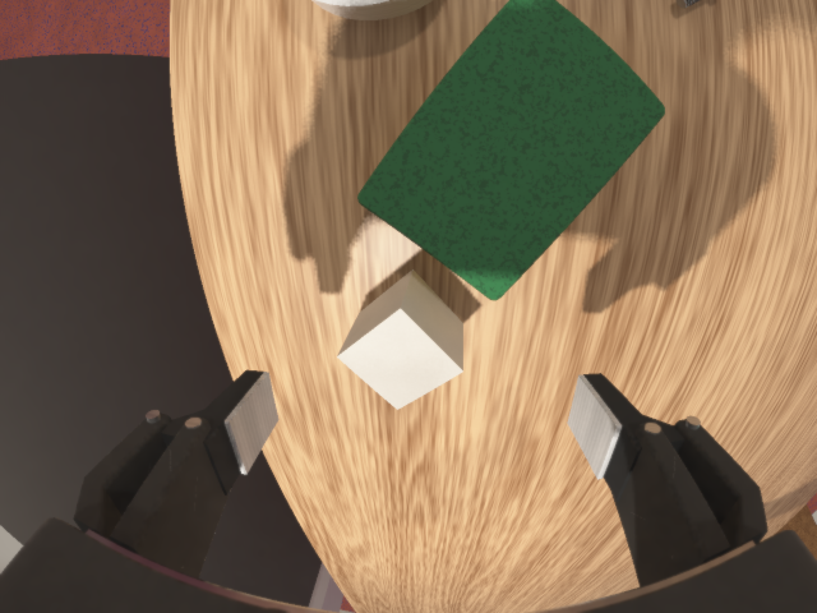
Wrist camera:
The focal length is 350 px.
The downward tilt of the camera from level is 60°.
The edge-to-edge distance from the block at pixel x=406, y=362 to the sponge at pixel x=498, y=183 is 0.019m.
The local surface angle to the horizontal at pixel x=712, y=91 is 0°.
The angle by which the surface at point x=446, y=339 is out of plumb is 0°.
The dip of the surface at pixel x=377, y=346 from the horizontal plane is 0°.
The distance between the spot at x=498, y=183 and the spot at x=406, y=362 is 0.072m.
